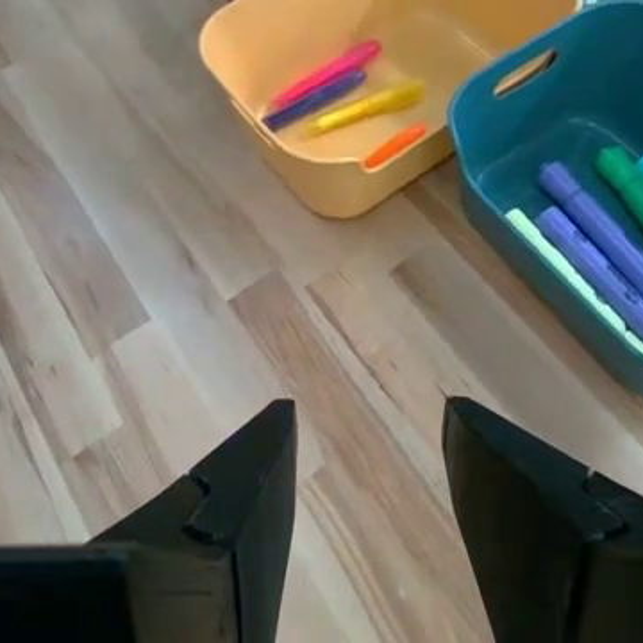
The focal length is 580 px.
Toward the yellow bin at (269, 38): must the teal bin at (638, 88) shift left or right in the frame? left
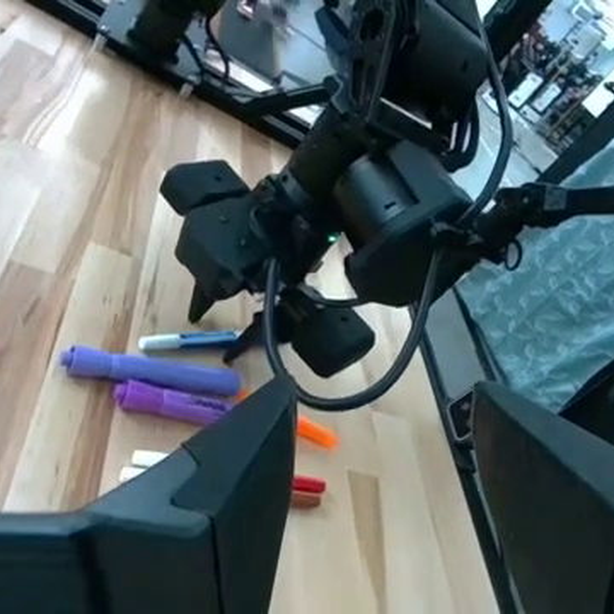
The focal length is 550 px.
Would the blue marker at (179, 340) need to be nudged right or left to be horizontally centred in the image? right
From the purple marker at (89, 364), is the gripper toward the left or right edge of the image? right
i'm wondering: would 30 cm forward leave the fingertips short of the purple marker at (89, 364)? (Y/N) N.
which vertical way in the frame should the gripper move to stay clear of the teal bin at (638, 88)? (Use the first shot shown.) down
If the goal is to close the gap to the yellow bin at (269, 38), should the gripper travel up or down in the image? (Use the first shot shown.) up
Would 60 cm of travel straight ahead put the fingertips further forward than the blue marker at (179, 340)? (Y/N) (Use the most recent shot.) Y.
